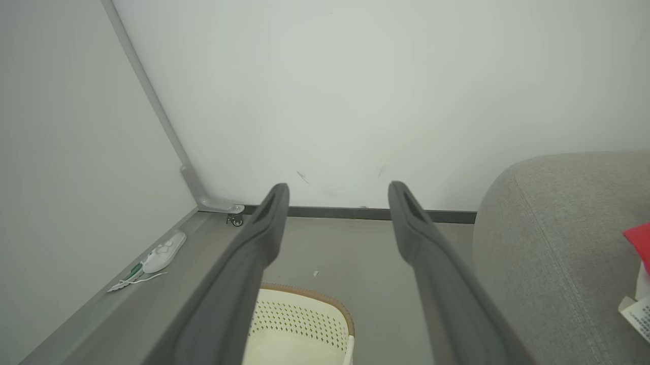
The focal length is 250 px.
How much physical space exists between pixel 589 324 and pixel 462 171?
1.592 feet

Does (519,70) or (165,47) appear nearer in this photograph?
(519,70)

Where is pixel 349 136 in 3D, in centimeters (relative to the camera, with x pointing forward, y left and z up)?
(67.1, -6.9, 12.0)

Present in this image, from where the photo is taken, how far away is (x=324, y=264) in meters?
0.699

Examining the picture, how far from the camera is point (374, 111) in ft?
2.014

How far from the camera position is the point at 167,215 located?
0.837 meters

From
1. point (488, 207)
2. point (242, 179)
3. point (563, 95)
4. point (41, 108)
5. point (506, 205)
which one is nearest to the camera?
point (506, 205)

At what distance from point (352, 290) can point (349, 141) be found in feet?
1.249

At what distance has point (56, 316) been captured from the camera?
56.5cm

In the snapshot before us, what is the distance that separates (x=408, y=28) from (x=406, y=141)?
9.79 inches

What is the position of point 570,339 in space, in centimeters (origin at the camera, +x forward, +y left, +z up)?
(19.4, -20.4, -13.0)

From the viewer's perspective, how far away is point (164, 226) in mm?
827

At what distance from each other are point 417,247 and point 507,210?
351mm

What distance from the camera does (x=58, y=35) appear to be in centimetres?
56.0

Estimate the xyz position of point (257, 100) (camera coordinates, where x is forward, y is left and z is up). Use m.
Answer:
(0.694, 0.181, 0.226)

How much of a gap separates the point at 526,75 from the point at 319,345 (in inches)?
26.77

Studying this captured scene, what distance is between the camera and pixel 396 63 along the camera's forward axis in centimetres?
53.9

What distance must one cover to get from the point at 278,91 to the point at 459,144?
18.57 inches

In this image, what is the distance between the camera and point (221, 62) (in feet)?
2.178

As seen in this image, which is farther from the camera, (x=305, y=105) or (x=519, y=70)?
(x=305, y=105)

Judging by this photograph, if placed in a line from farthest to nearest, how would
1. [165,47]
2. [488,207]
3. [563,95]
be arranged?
[165,47] → [563,95] → [488,207]

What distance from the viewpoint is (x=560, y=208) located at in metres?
0.278

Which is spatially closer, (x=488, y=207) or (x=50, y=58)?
(x=488, y=207)
